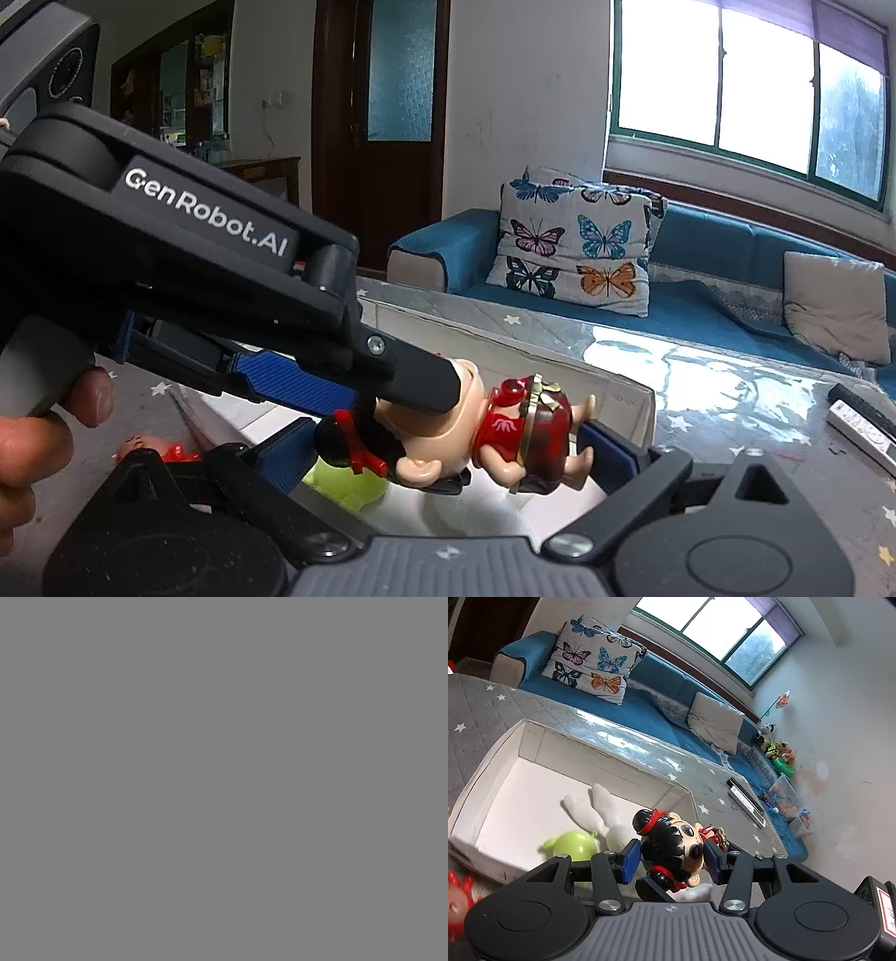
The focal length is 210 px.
Range to the small doll @ (671, 845)? Roughly is fine.
15 centimeters.
Which of these two is further from the camera: the remote control @ (745, 800), the point at (607, 798)?
The remote control @ (745, 800).
Compute the depth of the green round toy @ (574, 845) in camera coordinates. Roughly is fine.
19 centimeters.
Estimate the real-world distance between the small doll @ (671, 845) and the green round toy @ (574, 845). Roughly is fine.
11 centimeters.
